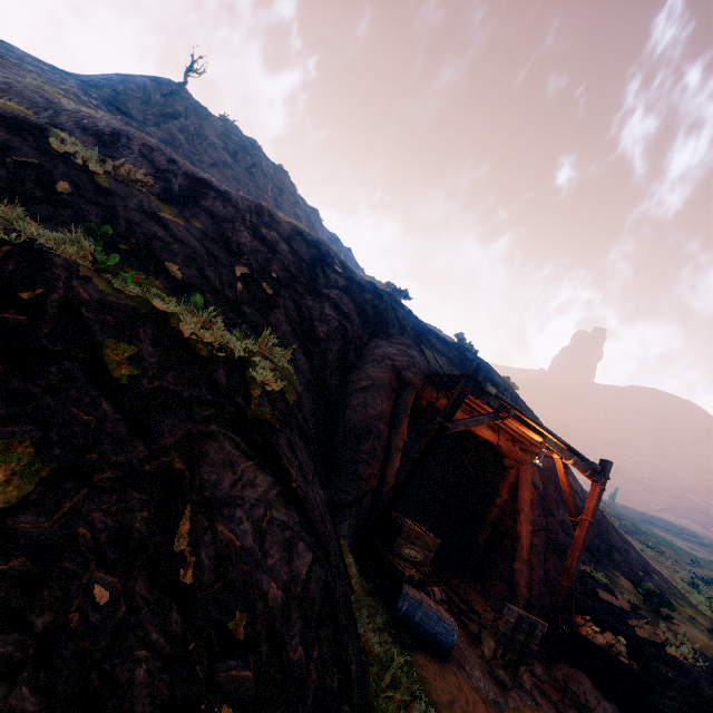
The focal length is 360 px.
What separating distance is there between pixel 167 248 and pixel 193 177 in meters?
6.49

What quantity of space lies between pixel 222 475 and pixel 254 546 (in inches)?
24.8

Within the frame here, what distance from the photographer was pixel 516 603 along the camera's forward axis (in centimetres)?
898

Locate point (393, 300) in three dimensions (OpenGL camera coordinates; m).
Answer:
(1.54, 2.32, -14.70)

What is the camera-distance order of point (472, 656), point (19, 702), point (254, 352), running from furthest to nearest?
point (472, 656)
point (254, 352)
point (19, 702)

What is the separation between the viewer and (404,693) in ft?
13.7

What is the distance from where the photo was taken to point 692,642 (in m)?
8.62

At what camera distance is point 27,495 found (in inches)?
79.4

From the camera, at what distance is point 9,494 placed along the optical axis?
1.98 m

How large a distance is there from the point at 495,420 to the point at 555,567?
553cm

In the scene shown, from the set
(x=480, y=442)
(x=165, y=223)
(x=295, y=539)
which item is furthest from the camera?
(x=480, y=442)

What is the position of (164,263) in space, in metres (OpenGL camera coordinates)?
(-3.76, 1.82, -6.97)

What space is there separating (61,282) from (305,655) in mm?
3764

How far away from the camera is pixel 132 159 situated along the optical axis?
11.2m

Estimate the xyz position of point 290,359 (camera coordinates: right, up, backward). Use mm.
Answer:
(-1407, -59, -7566)

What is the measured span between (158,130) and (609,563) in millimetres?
35826

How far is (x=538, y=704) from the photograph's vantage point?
19.4 feet

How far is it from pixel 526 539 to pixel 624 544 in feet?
20.3

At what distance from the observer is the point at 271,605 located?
2410 millimetres

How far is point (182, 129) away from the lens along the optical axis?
2884 cm

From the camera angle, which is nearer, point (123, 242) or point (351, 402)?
point (123, 242)

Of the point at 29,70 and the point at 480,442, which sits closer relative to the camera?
the point at 480,442

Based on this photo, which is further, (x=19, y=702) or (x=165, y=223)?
(x=165, y=223)
